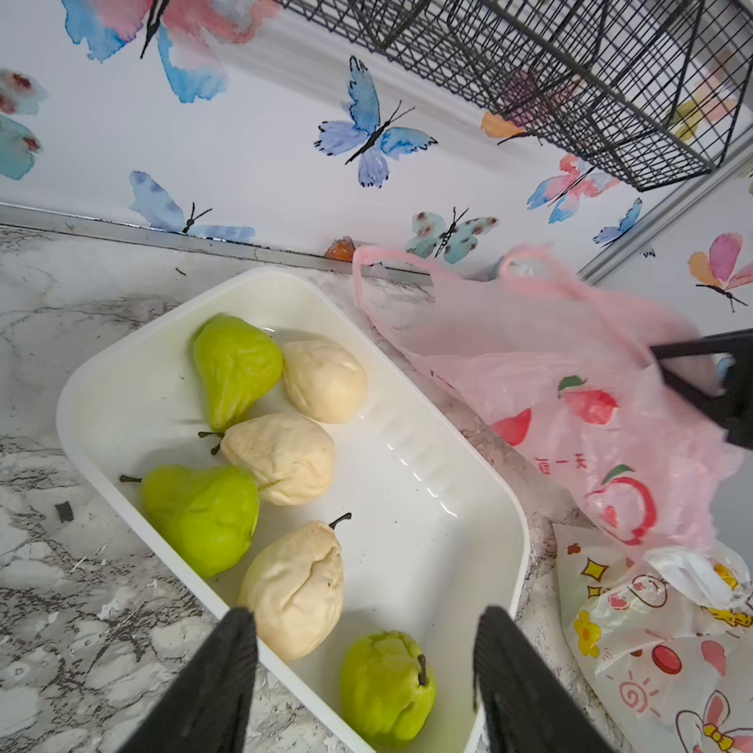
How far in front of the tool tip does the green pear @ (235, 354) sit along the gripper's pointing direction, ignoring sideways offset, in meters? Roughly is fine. 0.25 meters
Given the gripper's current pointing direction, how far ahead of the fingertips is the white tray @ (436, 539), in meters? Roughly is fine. 0.25 meters
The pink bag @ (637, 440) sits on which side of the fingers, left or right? Right
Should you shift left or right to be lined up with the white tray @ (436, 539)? Right
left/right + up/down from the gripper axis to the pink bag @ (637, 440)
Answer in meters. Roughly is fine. Right: 0.22 meters / down: 0.10 meters
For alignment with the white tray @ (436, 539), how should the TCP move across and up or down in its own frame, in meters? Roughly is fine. Right: 0.08 meters / down: 0.24 meters
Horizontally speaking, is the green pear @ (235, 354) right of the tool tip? No
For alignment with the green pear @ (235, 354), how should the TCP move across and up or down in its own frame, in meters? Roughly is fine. Left: 0.10 meters / down: 0.04 meters
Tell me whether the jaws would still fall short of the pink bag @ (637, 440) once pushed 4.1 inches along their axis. Yes
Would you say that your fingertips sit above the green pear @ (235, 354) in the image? No
